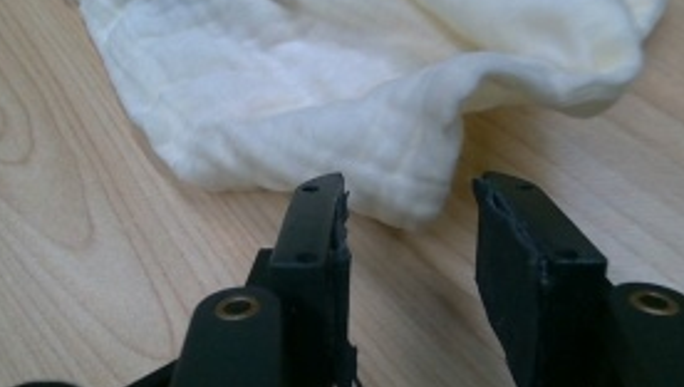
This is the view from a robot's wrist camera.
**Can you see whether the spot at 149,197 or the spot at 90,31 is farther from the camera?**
the spot at 90,31

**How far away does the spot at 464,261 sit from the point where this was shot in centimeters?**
12.5 cm

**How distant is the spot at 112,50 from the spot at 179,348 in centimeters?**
9.1 cm

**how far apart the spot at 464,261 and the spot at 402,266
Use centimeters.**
1.4 cm

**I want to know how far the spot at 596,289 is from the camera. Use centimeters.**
6.7 cm

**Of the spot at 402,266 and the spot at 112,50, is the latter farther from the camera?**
yes

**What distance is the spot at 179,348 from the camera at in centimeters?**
12.6 cm

